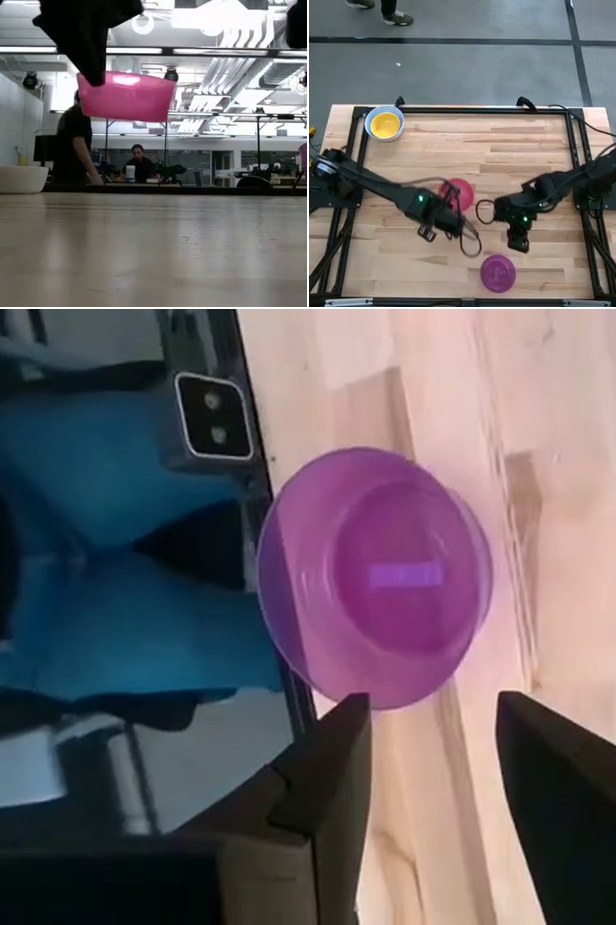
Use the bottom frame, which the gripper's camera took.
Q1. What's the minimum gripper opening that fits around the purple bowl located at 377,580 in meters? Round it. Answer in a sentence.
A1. A grasp on the purple bowl located at 377,580 requires a jaw opening of about 0.12 m.

